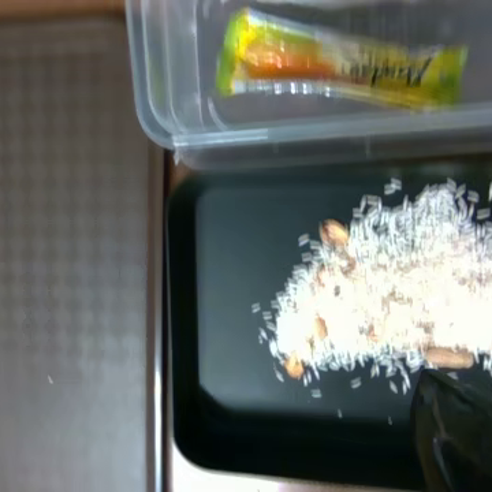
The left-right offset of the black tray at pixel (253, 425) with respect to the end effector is 45 millimetres to the right.
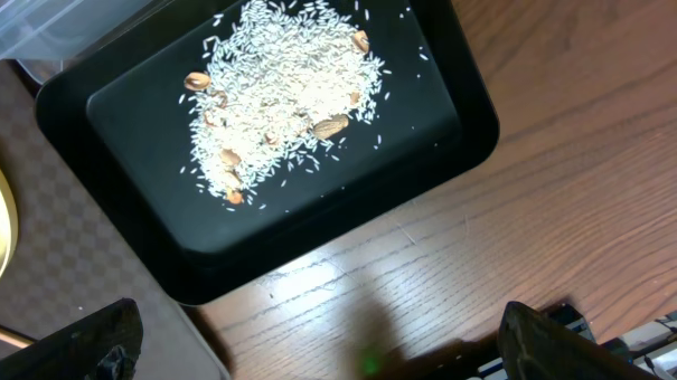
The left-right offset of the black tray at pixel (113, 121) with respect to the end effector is 156 millimetres to the left.
